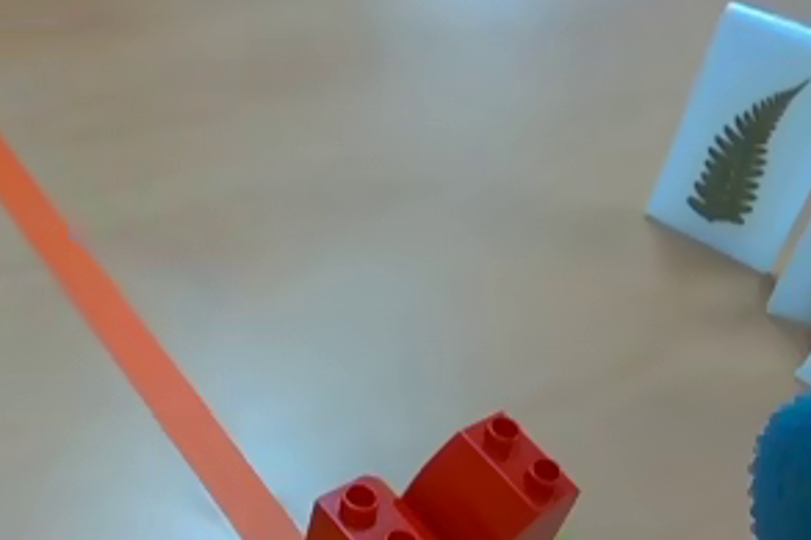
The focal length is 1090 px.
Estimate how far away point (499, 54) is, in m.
0.595
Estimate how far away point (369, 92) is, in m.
0.556
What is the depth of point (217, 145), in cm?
51.2
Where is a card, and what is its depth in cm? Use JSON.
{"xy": [781, 84], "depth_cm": 45.2}
